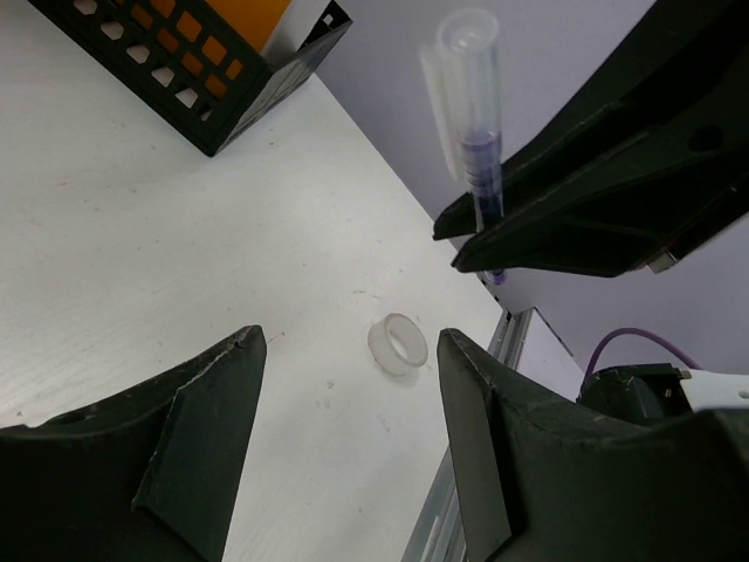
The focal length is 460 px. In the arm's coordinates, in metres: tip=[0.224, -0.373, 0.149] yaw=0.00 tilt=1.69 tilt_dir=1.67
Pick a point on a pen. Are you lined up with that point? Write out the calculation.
Pen: pixel (468, 105)
Where the gripper would land if lowered straight down: (168, 474)
Offset right in the picture ≈ -0.030 m (as if seen from straight overhead; perspective puts the point's pixel right of the landing spot)
Offset up in the picture ≈ -0.002 m
Picture right, in the arm's axes = (cos(yaw), sin(yaw)) = (cos(0.00), sin(0.00)) = (1.000, 0.000)
Picture up, in the arm's axes = (-sin(yaw), cos(yaw)) = (0.000, 1.000)
Move = offset right × picture right + offset up × picture up = -0.030 × (1.000, 0.000) + (-0.002) × (0.000, 1.000) = (-0.030, -0.002) m
New position = tip + move = (0.224, -0.373) + (-0.030, -0.002) = (0.194, -0.375) m
Length of the move = √((-0.030)² + (-0.002)²) = 0.030 m
Lined up (within 0.02 m)? 0.030 ≥ 0.02, so no
